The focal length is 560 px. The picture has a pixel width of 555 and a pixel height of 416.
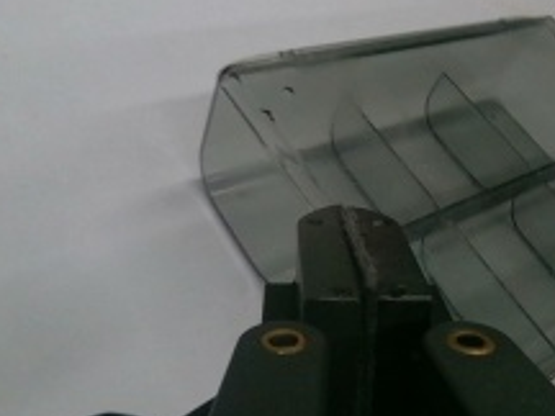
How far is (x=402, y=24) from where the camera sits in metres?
0.319

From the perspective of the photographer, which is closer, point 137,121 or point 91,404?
point 91,404

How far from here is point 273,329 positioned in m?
0.076

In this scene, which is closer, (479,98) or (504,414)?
(504,414)

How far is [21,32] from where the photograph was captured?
223 millimetres

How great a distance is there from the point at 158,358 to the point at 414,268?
9.6 cm

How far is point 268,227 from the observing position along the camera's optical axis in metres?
0.187

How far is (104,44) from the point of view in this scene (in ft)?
0.763

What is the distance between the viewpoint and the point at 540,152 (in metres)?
0.281

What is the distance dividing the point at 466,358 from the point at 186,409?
4.05 inches

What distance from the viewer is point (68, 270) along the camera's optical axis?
0.546ft

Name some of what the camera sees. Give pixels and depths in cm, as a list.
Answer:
- box [497,157]: 26.6 cm

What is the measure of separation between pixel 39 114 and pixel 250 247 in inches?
3.51

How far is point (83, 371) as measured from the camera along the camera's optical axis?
0.150m

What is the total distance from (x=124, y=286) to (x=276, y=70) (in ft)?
0.273

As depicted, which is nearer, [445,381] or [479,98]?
[445,381]

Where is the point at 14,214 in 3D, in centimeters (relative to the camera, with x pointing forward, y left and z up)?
(17.3, 8.1, -0.2)

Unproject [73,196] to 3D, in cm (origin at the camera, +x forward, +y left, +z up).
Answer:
(18.3, 6.7, 0.4)
